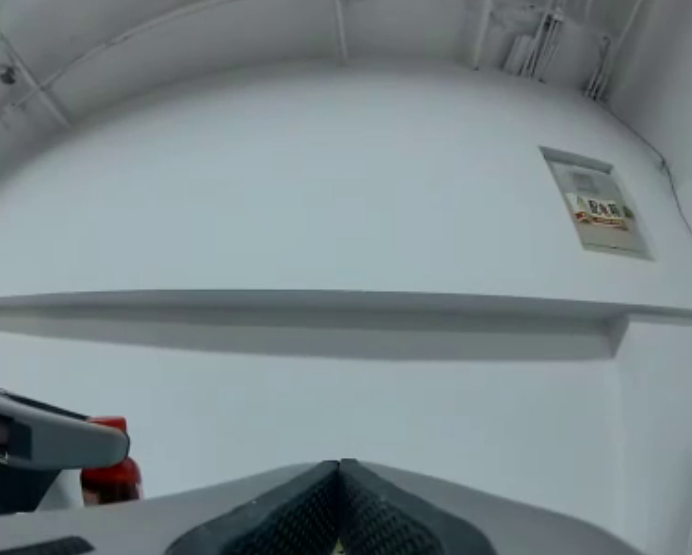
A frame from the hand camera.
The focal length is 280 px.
Q: I want to know how far the spot at pixel [535, 182] is from the spot at pixel [318, 147]. (in metres)
A: About 0.871 meters
Q: I want to know how far the spot at pixel [160, 201] is from the spot at pixel [190, 322]. (in metres)
A: About 0.522 meters
Q: I want to know how far the spot at pixel [589, 396] is from the spot at pixel [325, 91]. (in metres)
A: About 1.759 meters
Q: Please report the distance between the lens and the spot at pixel [190, 322]. (in metres)
A: About 0.936 meters
